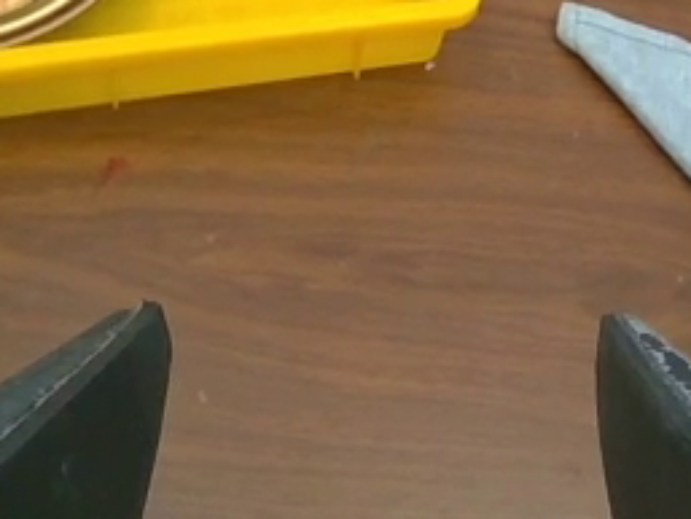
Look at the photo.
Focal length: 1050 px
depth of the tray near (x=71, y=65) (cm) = 49
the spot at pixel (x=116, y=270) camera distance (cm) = 51
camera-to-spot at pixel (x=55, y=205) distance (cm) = 52
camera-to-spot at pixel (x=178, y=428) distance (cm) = 48
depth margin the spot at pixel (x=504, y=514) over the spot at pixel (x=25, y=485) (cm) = 37
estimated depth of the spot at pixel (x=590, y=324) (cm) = 51
